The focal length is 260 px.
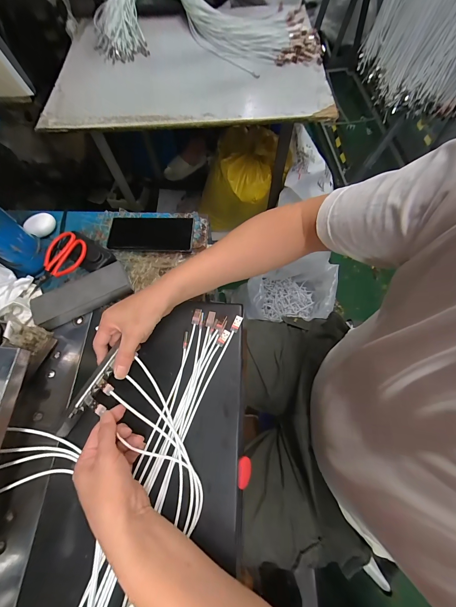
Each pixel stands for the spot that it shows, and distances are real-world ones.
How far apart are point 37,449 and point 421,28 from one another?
4.833 ft

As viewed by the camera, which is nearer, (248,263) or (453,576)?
(453,576)

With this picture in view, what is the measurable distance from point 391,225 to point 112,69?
40.76 inches

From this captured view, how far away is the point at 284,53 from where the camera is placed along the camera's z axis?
29.55 inches

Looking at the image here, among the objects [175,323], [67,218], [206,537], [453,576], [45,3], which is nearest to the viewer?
[453,576]

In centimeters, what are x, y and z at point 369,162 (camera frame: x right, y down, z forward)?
(66.8, -66.7, 121.3)

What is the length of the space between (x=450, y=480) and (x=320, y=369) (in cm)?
29.6

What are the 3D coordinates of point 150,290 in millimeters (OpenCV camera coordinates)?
(-110, -19, 365)

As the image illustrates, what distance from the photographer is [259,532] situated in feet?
1.46

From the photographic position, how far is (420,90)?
0.93 metres

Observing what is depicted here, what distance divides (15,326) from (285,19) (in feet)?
3.91

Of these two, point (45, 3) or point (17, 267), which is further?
point (45, 3)

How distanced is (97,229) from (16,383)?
0.30m

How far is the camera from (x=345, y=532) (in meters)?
0.43

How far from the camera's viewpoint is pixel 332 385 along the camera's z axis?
16.97 inches

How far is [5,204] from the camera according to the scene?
1.42 m

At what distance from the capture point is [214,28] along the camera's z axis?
80.1 cm

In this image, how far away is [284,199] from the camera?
92.5 centimetres

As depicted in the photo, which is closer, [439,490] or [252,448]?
[439,490]

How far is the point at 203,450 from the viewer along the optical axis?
37.7 centimetres

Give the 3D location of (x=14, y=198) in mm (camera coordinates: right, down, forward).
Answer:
(-1197, -590, 1403)

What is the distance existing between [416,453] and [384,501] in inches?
2.71

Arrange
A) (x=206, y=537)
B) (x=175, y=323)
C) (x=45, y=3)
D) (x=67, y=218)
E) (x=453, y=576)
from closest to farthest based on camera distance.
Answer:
1. (x=453, y=576)
2. (x=206, y=537)
3. (x=175, y=323)
4. (x=67, y=218)
5. (x=45, y=3)
